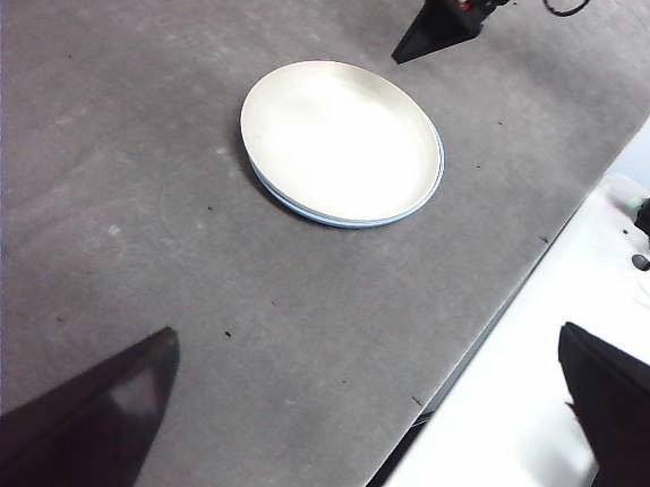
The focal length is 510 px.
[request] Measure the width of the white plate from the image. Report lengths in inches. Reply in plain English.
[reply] The breadth of the white plate is about 8.1 in.
